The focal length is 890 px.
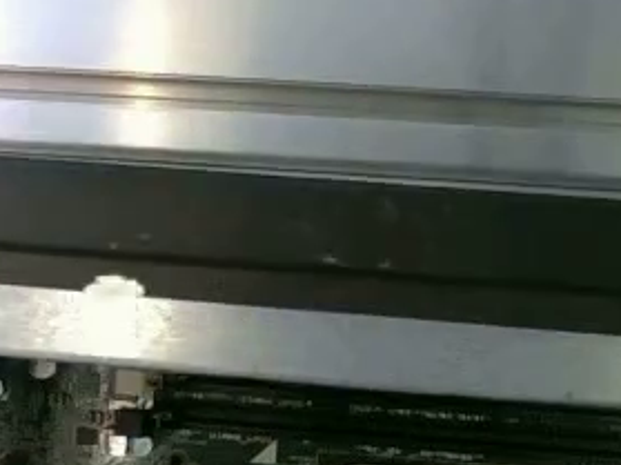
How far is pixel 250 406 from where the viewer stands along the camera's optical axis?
23.2 centimetres

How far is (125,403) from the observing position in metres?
0.226

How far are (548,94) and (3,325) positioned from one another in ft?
0.668

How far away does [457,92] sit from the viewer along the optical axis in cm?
25.6

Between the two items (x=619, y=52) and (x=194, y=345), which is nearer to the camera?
(x=194, y=345)

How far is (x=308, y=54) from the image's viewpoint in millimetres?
257

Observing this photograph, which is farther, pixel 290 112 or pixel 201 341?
pixel 290 112

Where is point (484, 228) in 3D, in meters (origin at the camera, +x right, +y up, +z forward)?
(0.016, 0.000, 0.079)

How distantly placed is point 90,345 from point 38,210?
0.013 m

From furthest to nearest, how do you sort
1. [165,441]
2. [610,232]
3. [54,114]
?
1. [54,114]
2. [165,441]
3. [610,232]

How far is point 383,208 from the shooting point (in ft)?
0.261

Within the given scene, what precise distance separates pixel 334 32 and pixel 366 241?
18.7 cm

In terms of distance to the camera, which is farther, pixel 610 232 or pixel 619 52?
pixel 619 52

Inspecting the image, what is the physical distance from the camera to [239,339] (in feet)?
0.266

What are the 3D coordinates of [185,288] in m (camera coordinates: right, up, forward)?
(-0.011, -0.005, 0.081)

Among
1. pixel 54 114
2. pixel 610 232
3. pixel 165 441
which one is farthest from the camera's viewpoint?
pixel 54 114

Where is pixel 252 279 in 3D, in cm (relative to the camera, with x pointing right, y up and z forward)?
(-0.5, -0.4, 8.1)

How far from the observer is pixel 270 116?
0.846 feet

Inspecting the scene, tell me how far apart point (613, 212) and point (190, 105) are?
0.635 feet

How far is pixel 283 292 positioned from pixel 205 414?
0.159 meters

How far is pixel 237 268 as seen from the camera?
0.265 ft

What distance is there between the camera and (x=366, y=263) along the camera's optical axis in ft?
0.261

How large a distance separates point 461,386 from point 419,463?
157mm
